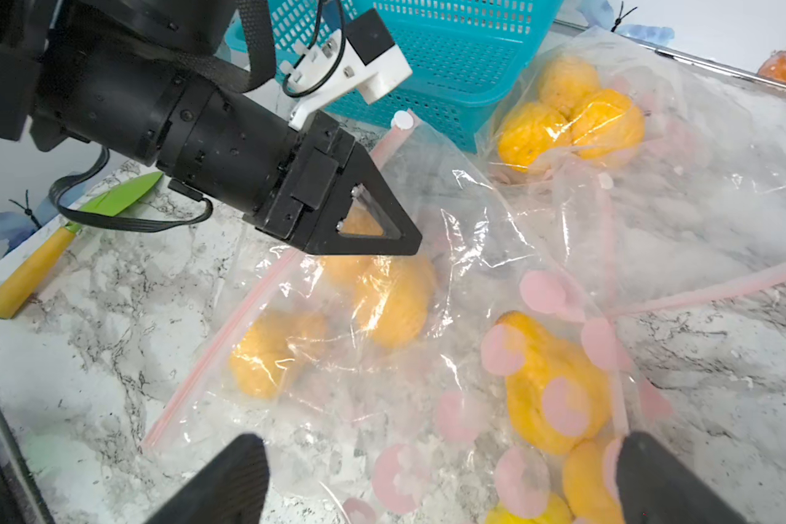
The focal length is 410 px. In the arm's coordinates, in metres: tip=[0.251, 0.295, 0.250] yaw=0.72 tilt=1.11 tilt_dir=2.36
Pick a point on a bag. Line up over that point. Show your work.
Bag: at (676, 209)
Where the gripper would land: (478, 522)
Error right in the picture: about 0.201 m
Error up in the picture: about 0.231 m
Picture right, in the arm's axes = (cos(yaw), sin(yaw)) = (cos(0.72), sin(0.72)) = (0.752, 0.659)
Picture up, in the arm's axes = (-sin(yaw), cos(yaw)) = (-0.659, 0.752)
Move = error right * picture right + error up * picture up = 0.201 * (0.752, 0.659) + 0.231 * (-0.659, 0.752) = (-0.001, 0.306) m
New position = tip + move = (0.251, 0.295) + (-0.001, 0.306) = (0.250, 0.601) m
Length of the move = sqrt((-0.001)^2 + 0.306^2) = 0.306 m
Lined up already (within 0.02 m)? 0.306 >= 0.02, so no
